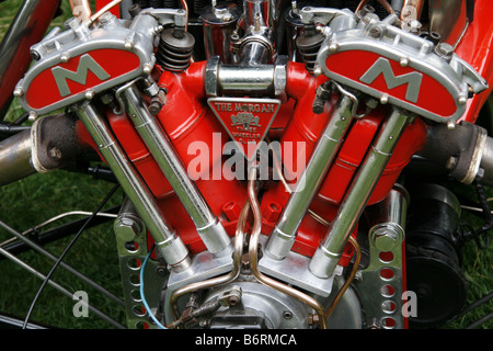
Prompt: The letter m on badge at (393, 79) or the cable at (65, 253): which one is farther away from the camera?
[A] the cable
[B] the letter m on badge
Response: [A] the cable

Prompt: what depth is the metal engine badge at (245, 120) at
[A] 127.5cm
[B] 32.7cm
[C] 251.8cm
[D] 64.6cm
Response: [A] 127.5cm

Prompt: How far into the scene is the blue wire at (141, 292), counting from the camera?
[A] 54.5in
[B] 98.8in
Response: [A] 54.5in

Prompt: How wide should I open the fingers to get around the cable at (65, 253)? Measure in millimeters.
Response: 6mm

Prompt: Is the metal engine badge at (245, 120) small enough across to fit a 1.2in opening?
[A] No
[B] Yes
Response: [A] No

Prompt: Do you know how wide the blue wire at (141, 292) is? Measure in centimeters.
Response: 0.3cm

